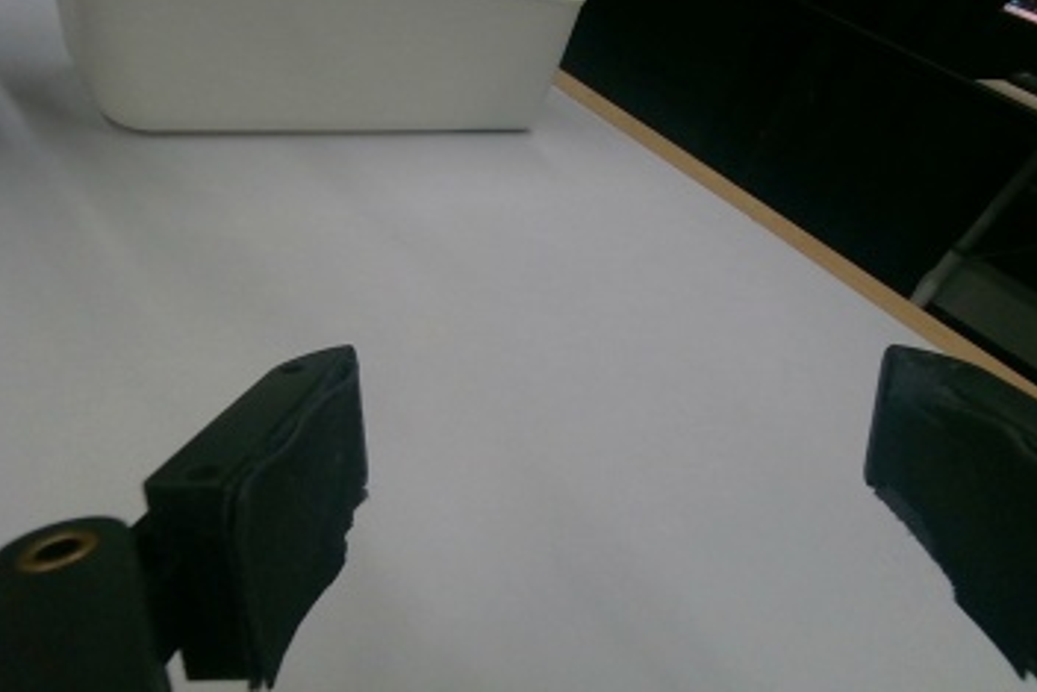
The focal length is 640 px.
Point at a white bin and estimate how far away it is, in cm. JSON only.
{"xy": [201, 57], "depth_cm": 29.4}
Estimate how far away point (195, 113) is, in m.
0.31
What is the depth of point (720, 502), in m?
0.24
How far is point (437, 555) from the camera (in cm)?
18.9
